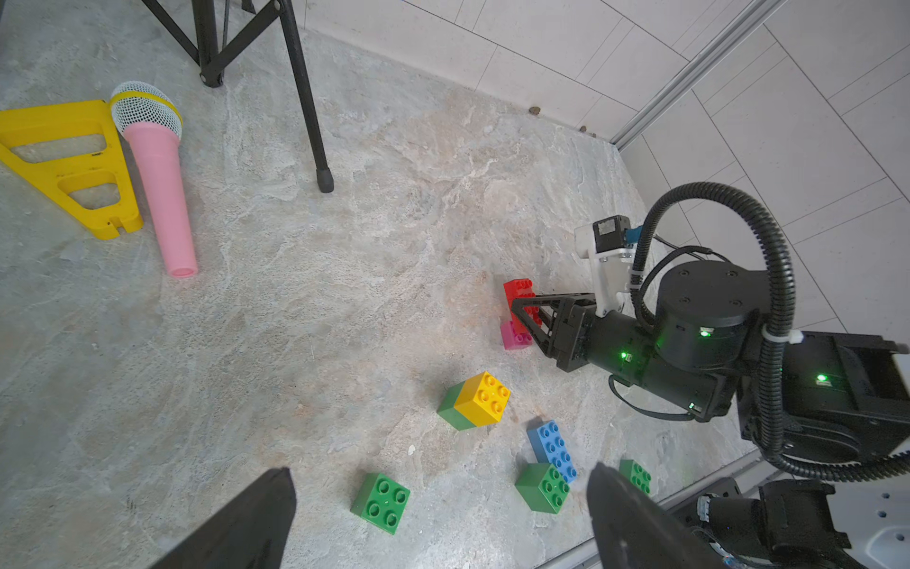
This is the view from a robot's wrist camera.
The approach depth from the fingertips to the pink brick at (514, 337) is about 268 mm.
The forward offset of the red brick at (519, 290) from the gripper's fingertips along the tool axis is 313 mm.
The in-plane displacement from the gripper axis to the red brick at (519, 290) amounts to 102 mm to the right and 91 mm down.
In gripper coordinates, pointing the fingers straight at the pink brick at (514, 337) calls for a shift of 91 mm to the right and 129 mm down.
